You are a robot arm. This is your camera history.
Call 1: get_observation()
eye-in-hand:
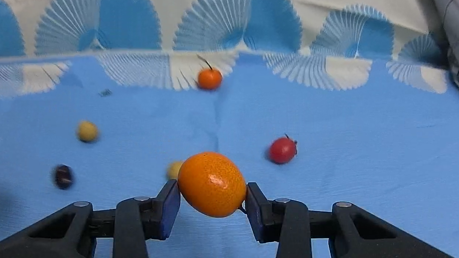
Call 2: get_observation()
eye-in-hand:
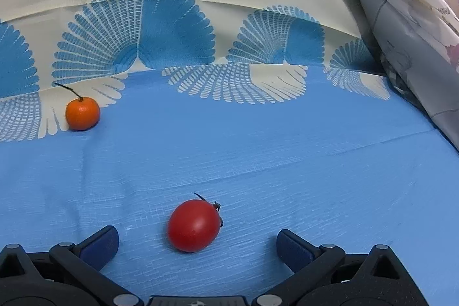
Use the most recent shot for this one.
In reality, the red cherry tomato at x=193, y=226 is 1.2 in wide.
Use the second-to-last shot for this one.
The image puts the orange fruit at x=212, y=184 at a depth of 5.0 in.
